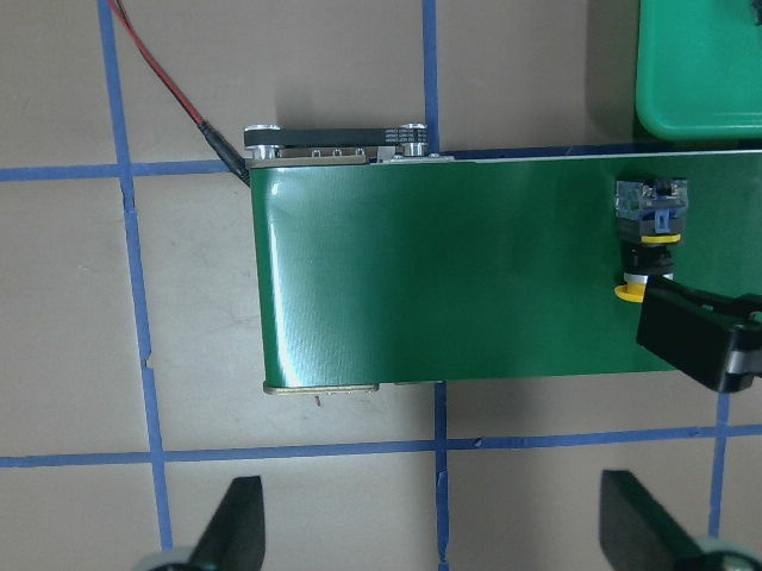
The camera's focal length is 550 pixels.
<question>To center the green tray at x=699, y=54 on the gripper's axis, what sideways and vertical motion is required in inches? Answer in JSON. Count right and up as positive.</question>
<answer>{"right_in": 8.7, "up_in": 8.0}</answer>
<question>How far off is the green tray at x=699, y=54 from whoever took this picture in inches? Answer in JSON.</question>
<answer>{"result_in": 16.2}</answer>
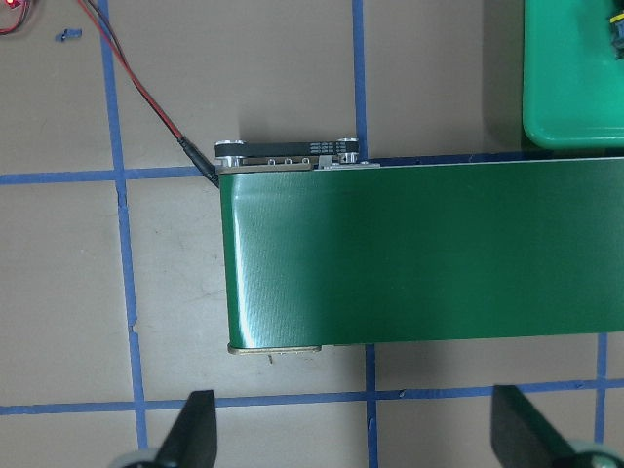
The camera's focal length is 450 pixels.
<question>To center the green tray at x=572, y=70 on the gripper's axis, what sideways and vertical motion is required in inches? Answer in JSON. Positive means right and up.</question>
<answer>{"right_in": 9.1, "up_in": 7.2}</answer>
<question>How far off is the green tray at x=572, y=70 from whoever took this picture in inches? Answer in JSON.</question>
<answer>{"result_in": 16.8}</answer>
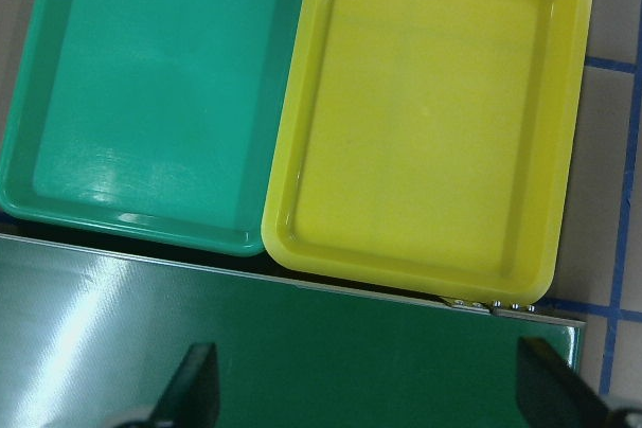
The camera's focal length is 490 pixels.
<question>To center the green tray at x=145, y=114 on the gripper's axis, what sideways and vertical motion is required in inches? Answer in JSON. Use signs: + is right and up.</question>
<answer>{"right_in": -7.2, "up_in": 3.1}</answer>
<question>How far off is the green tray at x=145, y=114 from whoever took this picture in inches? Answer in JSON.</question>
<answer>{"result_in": 18.1}</answer>
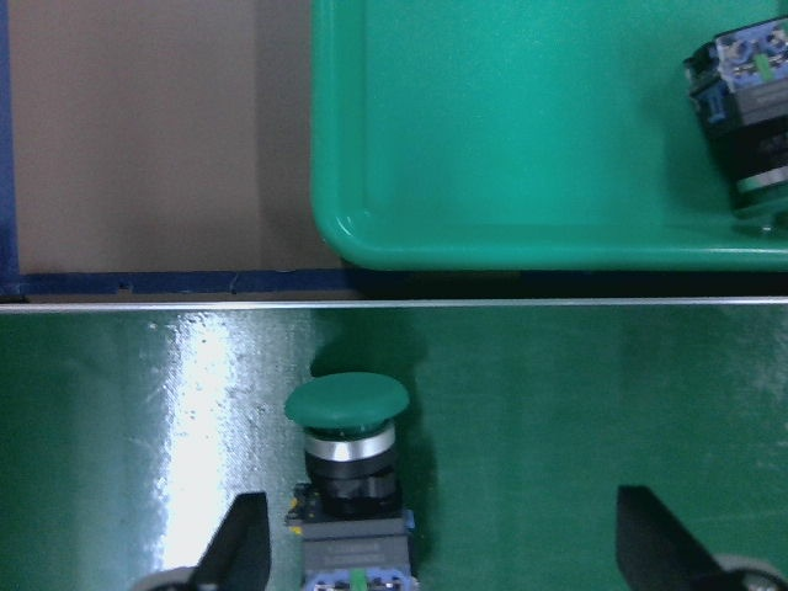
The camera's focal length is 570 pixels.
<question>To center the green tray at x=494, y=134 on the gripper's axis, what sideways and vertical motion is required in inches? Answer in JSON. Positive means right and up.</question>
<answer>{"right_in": 1.3, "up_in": 4.7}</answer>
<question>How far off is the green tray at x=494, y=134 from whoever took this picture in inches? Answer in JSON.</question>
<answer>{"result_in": 10.2}</answer>
